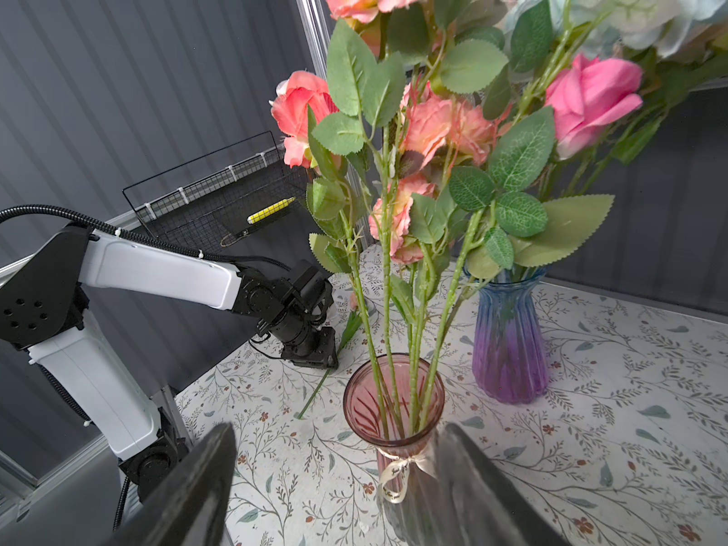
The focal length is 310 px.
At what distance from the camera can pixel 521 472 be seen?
42.3 cm

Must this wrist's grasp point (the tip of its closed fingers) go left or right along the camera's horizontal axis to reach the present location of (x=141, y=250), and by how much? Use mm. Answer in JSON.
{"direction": "left", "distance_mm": 262}

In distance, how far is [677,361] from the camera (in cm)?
49.5

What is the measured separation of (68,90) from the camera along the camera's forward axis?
0.501m

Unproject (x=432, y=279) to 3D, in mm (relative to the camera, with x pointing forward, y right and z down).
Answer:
(268, 57, 5)

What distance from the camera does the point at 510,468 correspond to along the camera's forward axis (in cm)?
42.9

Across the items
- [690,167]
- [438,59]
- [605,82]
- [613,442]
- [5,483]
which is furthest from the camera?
[5,483]

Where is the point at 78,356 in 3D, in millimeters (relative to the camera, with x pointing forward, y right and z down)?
(336, -341, 93)

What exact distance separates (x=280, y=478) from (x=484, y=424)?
325 mm

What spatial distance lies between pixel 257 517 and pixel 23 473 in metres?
0.549

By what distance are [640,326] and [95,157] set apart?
1.023m

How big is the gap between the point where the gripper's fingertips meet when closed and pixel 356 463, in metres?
0.443

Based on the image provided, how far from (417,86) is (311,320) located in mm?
413

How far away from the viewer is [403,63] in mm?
213

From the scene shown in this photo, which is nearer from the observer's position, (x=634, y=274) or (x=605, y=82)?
(x=605, y=82)

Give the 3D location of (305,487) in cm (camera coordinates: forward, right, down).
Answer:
(46.3, -9.1, 30.4)

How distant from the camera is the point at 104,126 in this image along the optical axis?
54.6cm

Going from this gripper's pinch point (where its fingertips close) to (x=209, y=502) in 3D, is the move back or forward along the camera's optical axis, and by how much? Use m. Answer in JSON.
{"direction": "back", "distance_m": 0.019}

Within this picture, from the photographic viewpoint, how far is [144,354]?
0.683 m

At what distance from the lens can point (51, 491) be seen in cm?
56.1

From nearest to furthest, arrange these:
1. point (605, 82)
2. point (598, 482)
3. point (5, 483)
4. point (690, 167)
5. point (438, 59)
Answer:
point (605, 82)
point (438, 59)
point (598, 482)
point (690, 167)
point (5, 483)

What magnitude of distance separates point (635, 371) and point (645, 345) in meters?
0.056

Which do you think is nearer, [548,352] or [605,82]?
[605,82]

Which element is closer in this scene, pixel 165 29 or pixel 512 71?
pixel 512 71

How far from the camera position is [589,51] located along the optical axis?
0.216 m

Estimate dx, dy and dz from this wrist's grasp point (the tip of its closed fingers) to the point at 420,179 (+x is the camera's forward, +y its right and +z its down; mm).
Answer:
(152, 53, -118)
